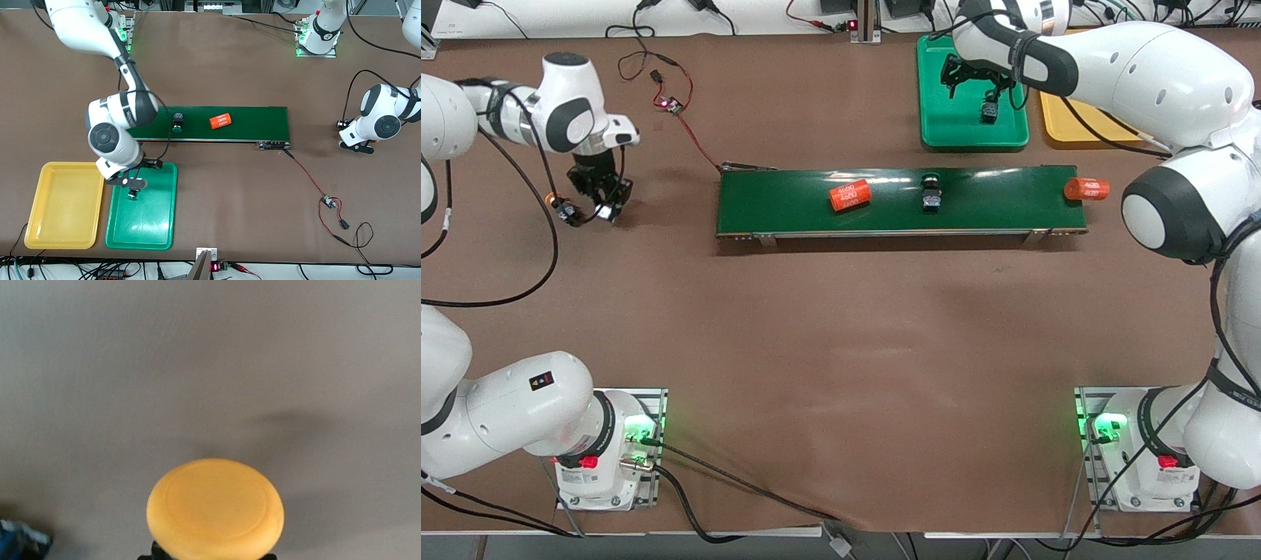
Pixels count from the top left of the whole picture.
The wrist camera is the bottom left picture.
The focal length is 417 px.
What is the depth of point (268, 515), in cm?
12.1
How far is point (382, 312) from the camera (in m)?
0.136
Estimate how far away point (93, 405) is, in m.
0.162
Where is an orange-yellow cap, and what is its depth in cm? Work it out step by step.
Pixel: (214, 516)
Endpoints: (147, 523), (282, 506)
Span in the image = √((282 - 147)² + (523 - 506)²) = 136 px
Physical span ≈ 4.0 cm
Distance from the camera = focal length · physical span / span in the image = 417 · 4.0 / 136 = 12.3 cm
